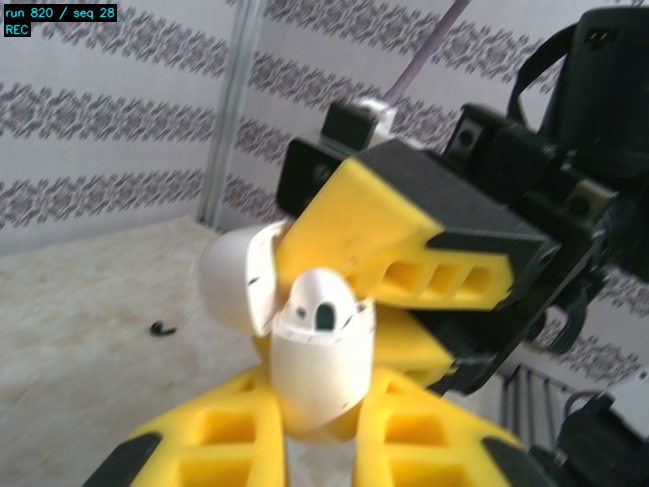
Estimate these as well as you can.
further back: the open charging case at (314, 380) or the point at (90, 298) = point at (90, 298)
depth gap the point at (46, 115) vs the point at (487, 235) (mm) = 469
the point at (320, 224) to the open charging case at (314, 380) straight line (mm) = 40
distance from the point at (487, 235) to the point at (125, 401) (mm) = 427
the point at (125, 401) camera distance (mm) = 409
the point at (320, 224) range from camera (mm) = 99
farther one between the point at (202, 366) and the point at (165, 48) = point at (165, 48)
